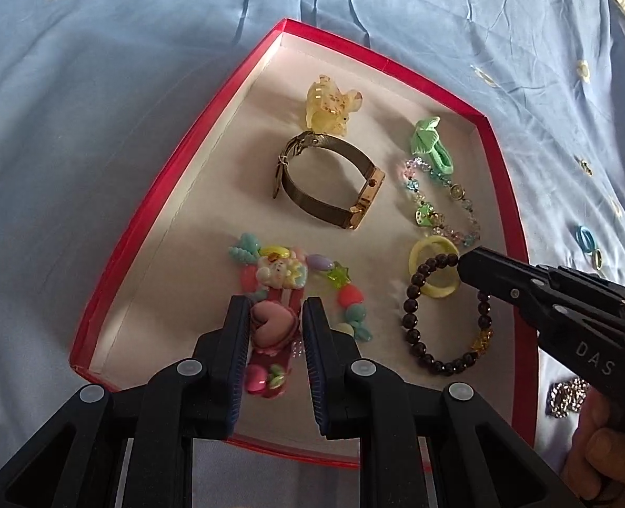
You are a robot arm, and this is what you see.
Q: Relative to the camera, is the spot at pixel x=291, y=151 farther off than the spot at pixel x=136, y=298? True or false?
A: true
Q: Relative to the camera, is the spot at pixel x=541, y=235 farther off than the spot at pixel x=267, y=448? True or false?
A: true
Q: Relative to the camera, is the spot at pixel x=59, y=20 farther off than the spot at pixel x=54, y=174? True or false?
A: true
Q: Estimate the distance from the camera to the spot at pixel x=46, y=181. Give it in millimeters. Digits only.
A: 127
